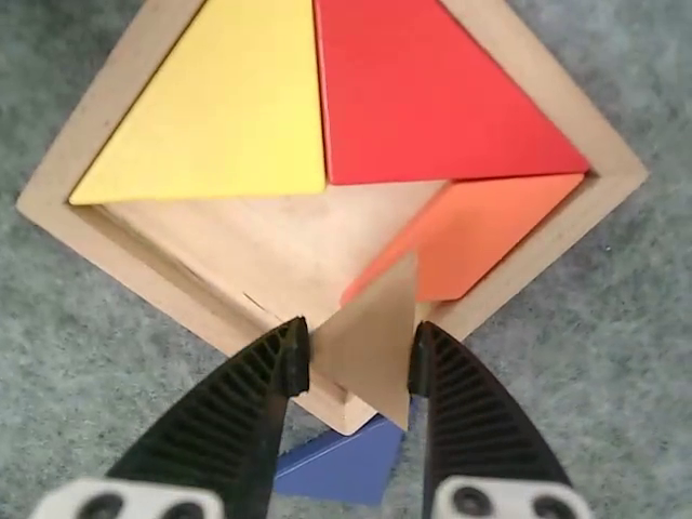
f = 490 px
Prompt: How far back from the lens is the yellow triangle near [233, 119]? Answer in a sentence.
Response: The yellow triangle near [233, 119] lies at roughly 0.126 m from the camera.

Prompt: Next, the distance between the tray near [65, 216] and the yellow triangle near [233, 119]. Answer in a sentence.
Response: The distance of the tray near [65, 216] from the yellow triangle near [233, 119] is about 0.055 m.

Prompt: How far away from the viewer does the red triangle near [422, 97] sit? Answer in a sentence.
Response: In camera coordinates, the red triangle near [422, 97] has a depth of 0.123 m.

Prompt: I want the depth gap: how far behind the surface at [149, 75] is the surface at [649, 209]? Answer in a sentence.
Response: Behind the surface at [149, 75], at a greater camera distance, sits the surface at [649, 209], by 0.027 m.

